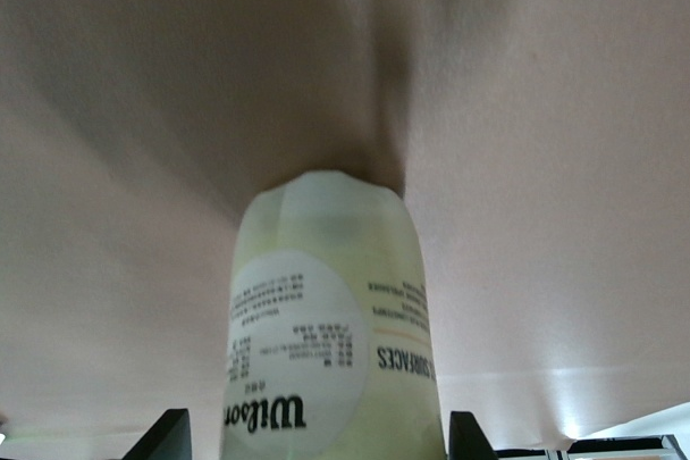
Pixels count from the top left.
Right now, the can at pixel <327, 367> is 2.1 inches from the gripper tips.
